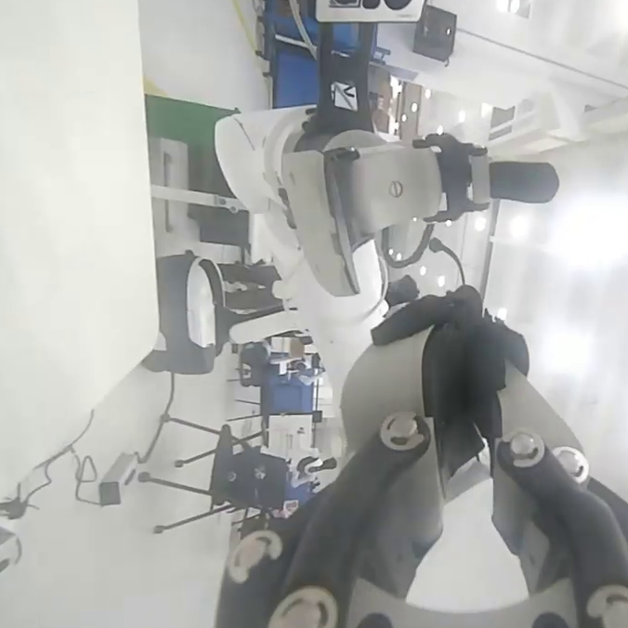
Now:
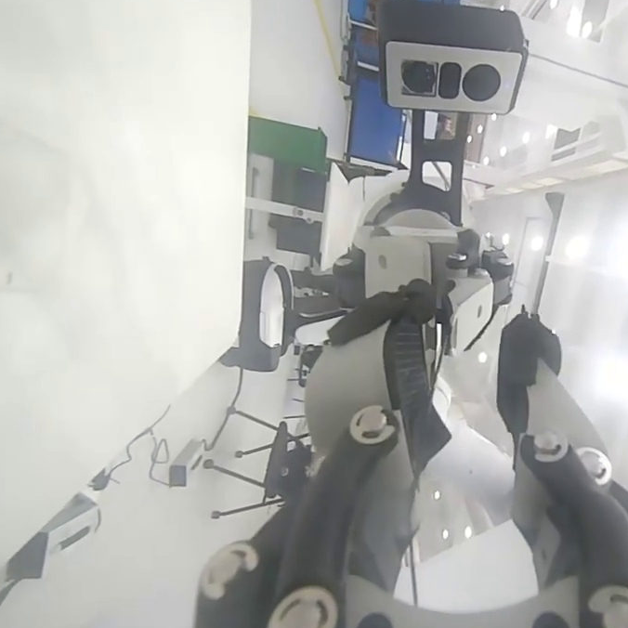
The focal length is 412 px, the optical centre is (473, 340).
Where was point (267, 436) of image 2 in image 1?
[208, 441]
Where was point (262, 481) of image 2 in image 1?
[207, 489]
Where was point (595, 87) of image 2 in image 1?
[526, 65]
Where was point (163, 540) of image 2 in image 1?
[99, 562]
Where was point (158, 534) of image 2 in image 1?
[93, 556]
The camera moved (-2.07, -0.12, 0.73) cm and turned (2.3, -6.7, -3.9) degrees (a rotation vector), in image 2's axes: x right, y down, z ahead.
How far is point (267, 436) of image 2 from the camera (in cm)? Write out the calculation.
Same point in image 1: (208, 441)
Lens distortion: small
Without the rotation = (208, 441) rotated by (-2.3, 6.7, 3.9) degrees = (263, 436)
Shift in x = 263 - 267 = -4 px, too small to triangulate
Depth by eye ≈ 334.1 cm
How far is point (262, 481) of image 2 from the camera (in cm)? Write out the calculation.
Same point in image 1: (207, 489)
Lens distortion: small
Without the rotation = (207, 489) rotated by (-2.3, 6.7, 3.9) degrees = (258, 481)
Shift in x = 258 - 262 = -4 px, too small to triangulate
Depth by eye ≈ 303.6 cm
